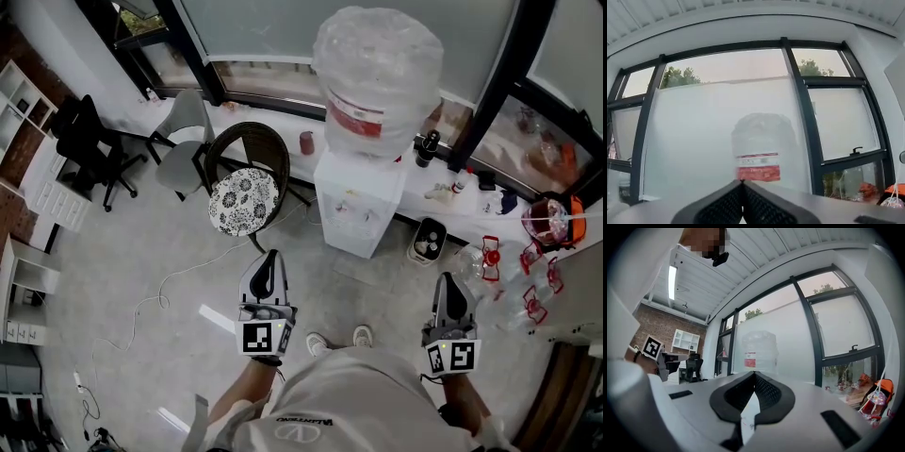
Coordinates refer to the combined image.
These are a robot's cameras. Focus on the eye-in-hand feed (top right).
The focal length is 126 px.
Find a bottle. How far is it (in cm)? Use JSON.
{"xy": [762, 149], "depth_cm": 43.7}
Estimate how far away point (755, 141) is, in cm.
44.9
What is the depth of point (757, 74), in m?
1.348
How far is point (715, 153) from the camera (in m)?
1.086
